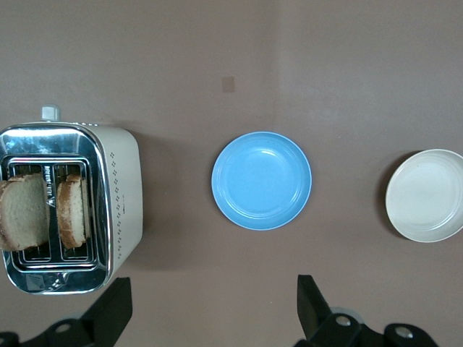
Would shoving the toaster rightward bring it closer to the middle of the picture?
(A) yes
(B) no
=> A
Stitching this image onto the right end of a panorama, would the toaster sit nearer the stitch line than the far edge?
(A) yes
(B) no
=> A
